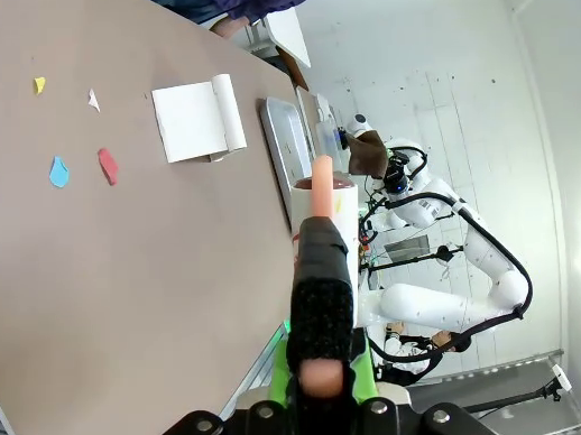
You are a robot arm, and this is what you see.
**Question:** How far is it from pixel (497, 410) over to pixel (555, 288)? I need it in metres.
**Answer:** 1.39

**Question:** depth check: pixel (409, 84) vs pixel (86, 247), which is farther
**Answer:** pixel (409, 84)

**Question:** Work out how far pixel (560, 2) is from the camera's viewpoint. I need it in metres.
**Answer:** 2.26

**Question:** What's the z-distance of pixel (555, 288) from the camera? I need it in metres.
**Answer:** 3.50

